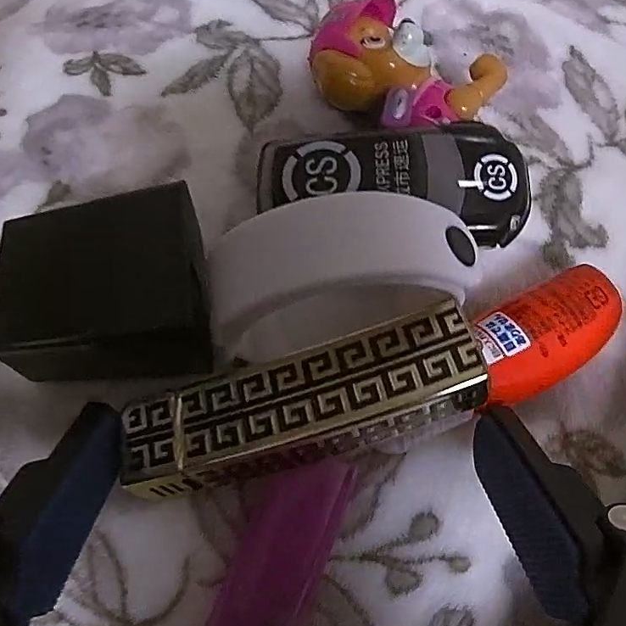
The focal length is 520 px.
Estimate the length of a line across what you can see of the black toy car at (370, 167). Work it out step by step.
Actual span ≈ 7.0 cm
Edge pixels: (262, 150), (530, 193)
Span in the image = √((530 - 262)² + (193 - 150)²) = 271 px
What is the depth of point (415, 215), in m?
0.104
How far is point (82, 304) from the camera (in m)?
0.109
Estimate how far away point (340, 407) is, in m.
0.103
